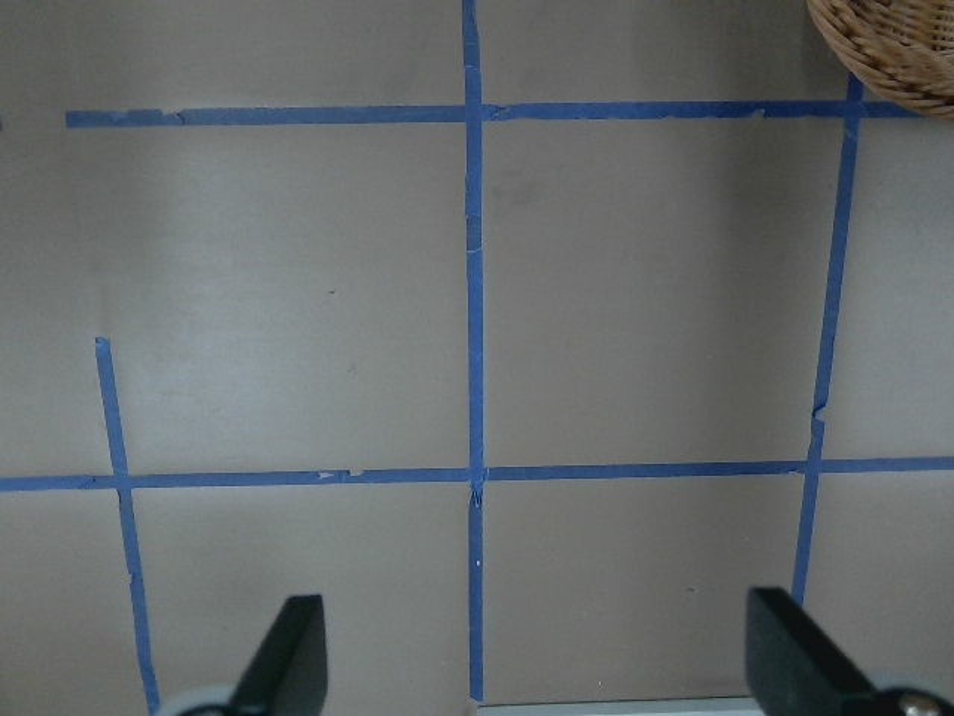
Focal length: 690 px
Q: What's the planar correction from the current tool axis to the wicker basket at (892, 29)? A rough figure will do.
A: 229 millimetres to the right, 222 millimetres up
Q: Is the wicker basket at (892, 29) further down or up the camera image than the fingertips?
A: up
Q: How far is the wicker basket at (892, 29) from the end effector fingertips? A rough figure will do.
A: approx. 418 millimetres
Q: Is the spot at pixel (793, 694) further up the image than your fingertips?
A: no
